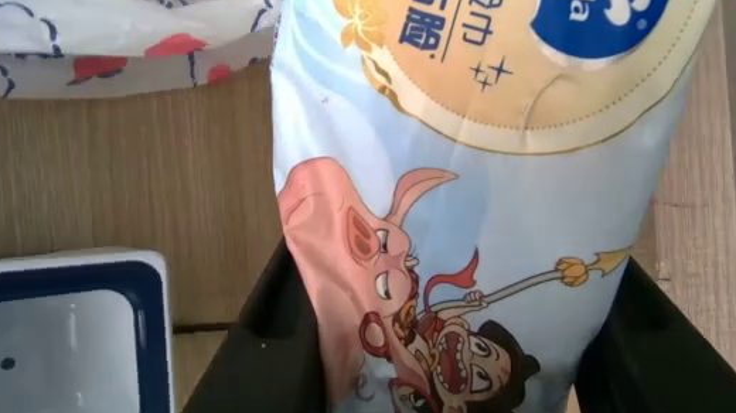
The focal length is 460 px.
pixel (x=96, y=338) range from camera: 195 mm
depth at pixel (x=71, y=235): 239 mm
pixel (x=709, y=197) observed depth: 154 mm
pixel (x=714, y=316) camera depth: 155 mm
pixel (x=660, y=263) → pixel (x=47, y=116) length: 284 mm
depth order pixel (x=152, y=129) vs pixel (x=660, y=263) - farther: pixel (x=152, y=129)
